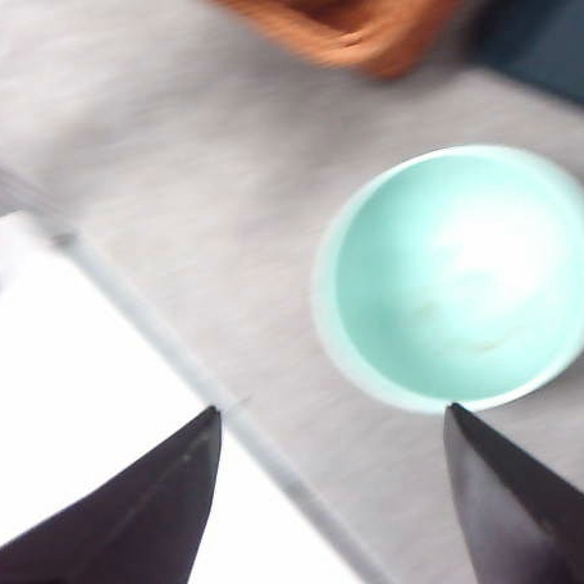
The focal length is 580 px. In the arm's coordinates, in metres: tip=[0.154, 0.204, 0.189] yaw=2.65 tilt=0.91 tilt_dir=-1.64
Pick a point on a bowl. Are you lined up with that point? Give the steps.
Bowl: pixel (461, 290)
Going straight down, the gripper lands at: (506, 492)
Error right in the picture ≈ -0.009 m
Error up in the picture ≈ 0.099 m
Picture right, in the arm's axes = (cos(yaw), sin(yaw)) = (cos(2.65), sin(2.65)) = (-0.882, 0.472)
Picture up, in the arm's axes = (-sin(yaw), cos(yaw)) = (-0.472, -0.882)
Move = error right · picture right + error up · picture up = -0.009 · (-0.882, 0.472) + 0.099 · (-0.472, -0.882) = (-0.039, -0.092) m
New position = tip + move = (0.154, 0.204) + (-0.039, -0.092) = (0.115, 0.112) m
Distance to move = √((-0.039)² + (-0.092)²) = 0.100 m
Lined up (within 0.02 m)? 0.100 ≥ 0.02, so no
